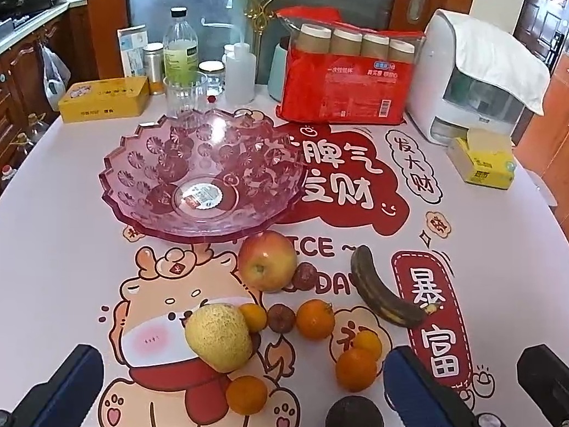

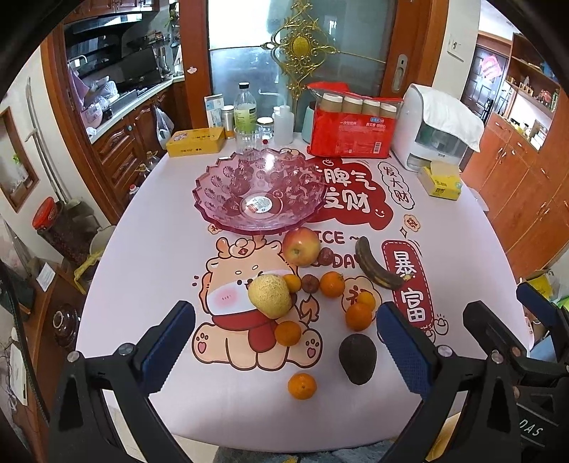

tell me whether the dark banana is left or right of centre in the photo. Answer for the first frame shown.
right
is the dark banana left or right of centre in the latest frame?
right
